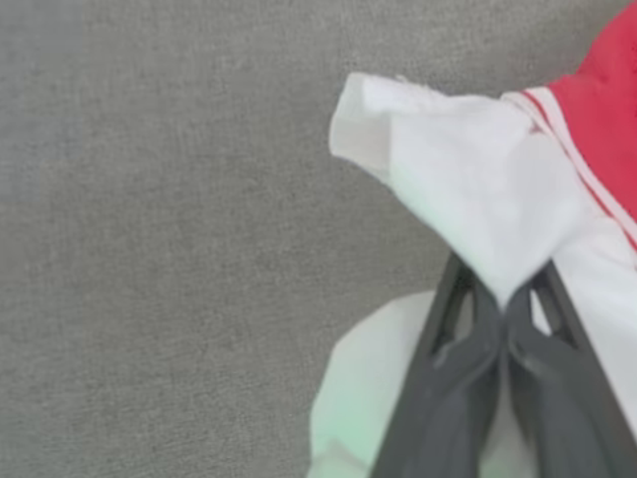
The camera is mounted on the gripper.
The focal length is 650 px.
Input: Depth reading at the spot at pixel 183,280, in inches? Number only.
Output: 11.5
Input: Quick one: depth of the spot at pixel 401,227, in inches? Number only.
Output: 11.0
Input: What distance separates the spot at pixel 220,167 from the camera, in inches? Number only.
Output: 11.7
